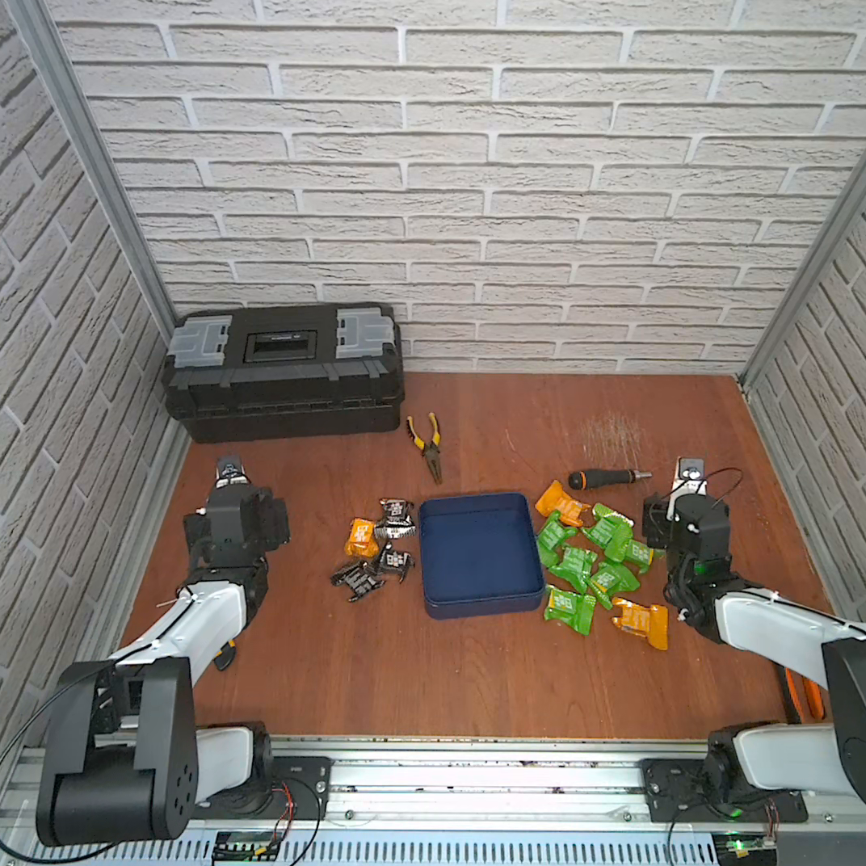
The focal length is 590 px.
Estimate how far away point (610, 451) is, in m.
1.112
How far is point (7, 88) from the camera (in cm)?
73.4
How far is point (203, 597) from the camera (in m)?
0.599
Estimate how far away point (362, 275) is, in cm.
109.0
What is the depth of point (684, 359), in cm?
124.6
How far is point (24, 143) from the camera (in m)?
0.764
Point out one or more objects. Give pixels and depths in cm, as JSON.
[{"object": "black toolbox grey latches", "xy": [298, 369], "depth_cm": 99.9}]
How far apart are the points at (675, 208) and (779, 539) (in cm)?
58.8
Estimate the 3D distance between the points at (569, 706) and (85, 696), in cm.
62.4
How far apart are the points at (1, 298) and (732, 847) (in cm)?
113.3
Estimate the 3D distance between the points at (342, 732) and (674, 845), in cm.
44.4
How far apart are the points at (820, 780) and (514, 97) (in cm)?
89.5
